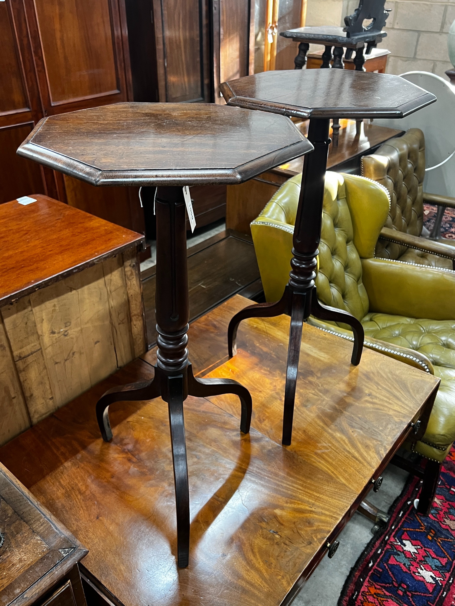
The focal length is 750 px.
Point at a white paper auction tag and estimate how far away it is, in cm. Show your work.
Position in the image: (189, 208)
Opposite edges: (185, 185), (193, 231)
Apparent size = √((193 − 185)² + (231 − 185)²) = 47 px
Actual size ≈ 7.2 cm
Distance = focal length × actual size / apparent size = 750 × 7.2 / 47 = 114.9 cm
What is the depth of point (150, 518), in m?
1.352
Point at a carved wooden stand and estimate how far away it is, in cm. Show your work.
Position in the image: (172, 354)
Opposite edges: (169, 187), (181, 566)
Apparent size = √((181 − 169)² + (566 − 187)²) = 379 px
Actual size ≈ 65.2 cm
Distance = focal length × actual size / apparent size = 750 × 65.2 / 379 = 129.0 cm
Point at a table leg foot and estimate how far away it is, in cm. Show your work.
Position in the image: (179, 467)
Opposite edges: (174, 376), (185, 567)
Apparent size = √((185 − 174)² + (567 − 376)²) = 191 px
Actual size ≈ 32.7 cm
Distance = focal length × actual size / apparent size = 750 × 32.7 / 191 = 128.4 cm
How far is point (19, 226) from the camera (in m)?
1.595
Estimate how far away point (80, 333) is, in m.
1.541
